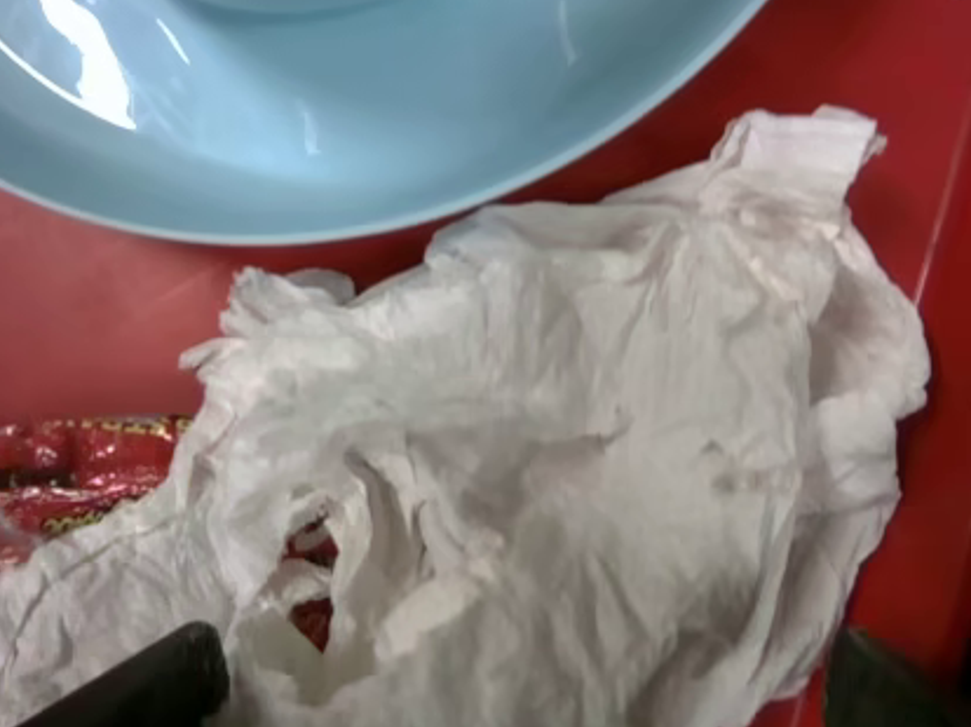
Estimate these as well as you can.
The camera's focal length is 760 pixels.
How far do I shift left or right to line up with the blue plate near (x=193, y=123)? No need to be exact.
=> Left 2 inches
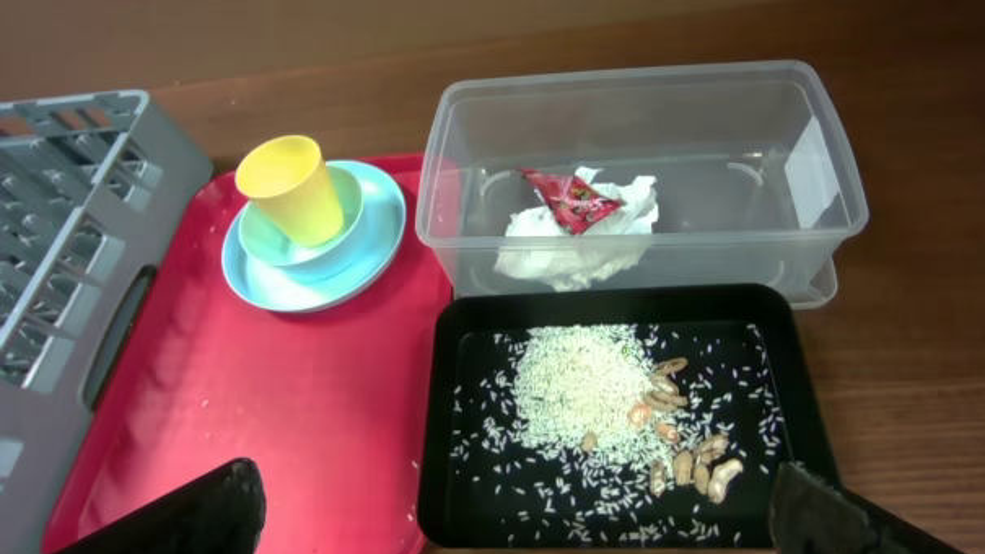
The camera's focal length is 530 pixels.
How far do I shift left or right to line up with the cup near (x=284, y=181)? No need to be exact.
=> Left 8 inches
